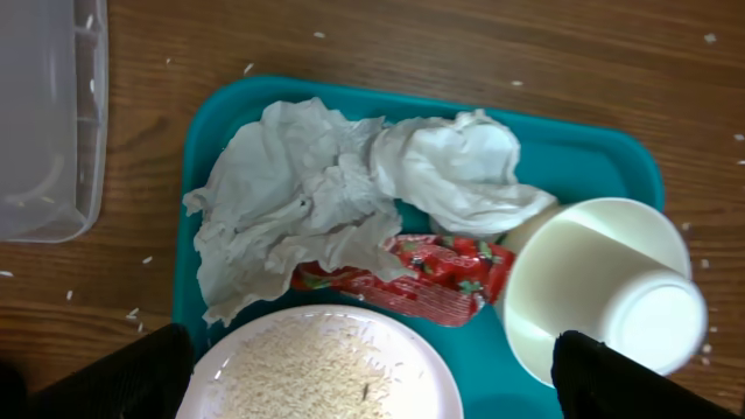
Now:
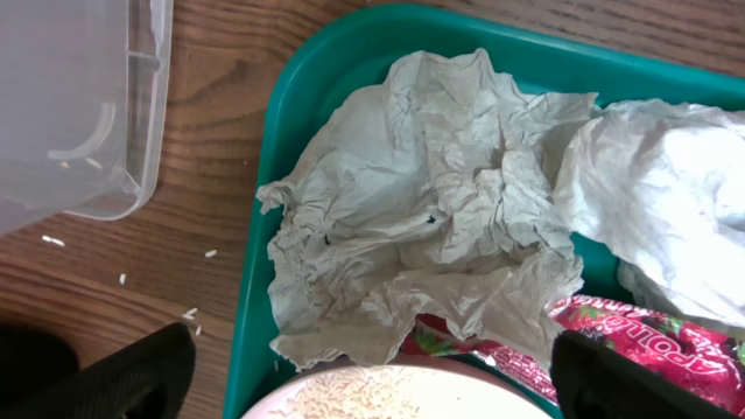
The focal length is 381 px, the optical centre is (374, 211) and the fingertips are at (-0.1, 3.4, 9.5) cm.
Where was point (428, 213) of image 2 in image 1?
[299, 198]
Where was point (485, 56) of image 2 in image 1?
[319, 101]
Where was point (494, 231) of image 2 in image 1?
[345, 207]
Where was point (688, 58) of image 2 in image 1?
[433, 94]
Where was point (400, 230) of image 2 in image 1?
[284, 213]
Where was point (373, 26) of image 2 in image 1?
[248, 88]
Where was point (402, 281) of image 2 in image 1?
[288, 242]
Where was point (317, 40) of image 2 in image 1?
[213, 99]
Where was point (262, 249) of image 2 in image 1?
[190, 245]
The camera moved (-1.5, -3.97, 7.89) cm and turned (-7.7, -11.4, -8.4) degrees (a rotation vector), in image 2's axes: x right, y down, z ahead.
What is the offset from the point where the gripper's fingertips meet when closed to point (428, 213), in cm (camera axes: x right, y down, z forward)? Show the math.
Match in image 1: (299, 198)
Lens distortion: small
With the camera's turn undone = (299, 198) rotated by (7.7, 11.4, 8.4) degrees = (381, 142)
Shift in y = 142 - 213 = -71 px
Pixels from centre = 142 - 211 = -69 px
Depth = (focal length * move down - pixels from centre * move ahead) / shift = (381 * (-3.97) - (-69) * 7.89) / (-71) = (-1512.57 - (-544.41)) / (-71) = -968.16 / (-71) = 13.6 cm
Right of the camera = (x - centre x) * depth / focal length = (428 - 374) * 13.6 / 381 = 1.9 cm
Down from the camera = (y - centre y) * depth / focal length = (213 - 211) * 13.6 / 381 = 0.1 cm
From the fingertips = (right, down, depth) - fingertips = (1.9, 0.1, 13.6) - (-0.1, 3.4, 9.5) = (2.0, -3.3, 4.1) cm
Between the fingers? no
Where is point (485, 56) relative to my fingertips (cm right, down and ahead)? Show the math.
Match in image 1: (319, 101)
Lens distortion: small
With the camera's turn undone = (319, 101) rotated by (7.7, 11.4, 8.4) degrees = (415, 42)
Shift in x = 415 - 485 = -70 px
Pixels from centre = 415 - 374 = 41 px
Depth = (focal length * move right - pixels from centre * move ahead) / shift = (381 * (-1.5) - 41 * 7.89) / (-70) = (-571.5 - 323.49) / (-70) = -894.99 / (-70) = 12.8 cm
Right of the camera = (x - centre x) * depth / focal length = (485 - 374) * 12.8 / 381 = 3.7 cm
Down from the camera = (y - centre y) * depth / focal length = (56 - 211) * 12.8 / 381 = -5.2 cm
From the fingertips = (right, down, depth) - fingertips = (3.7, -5.2, 12.8) - (-0.1, 3.4, 9.5) = (3.8, -8.6, 3.3) cm
Between the fingers? no
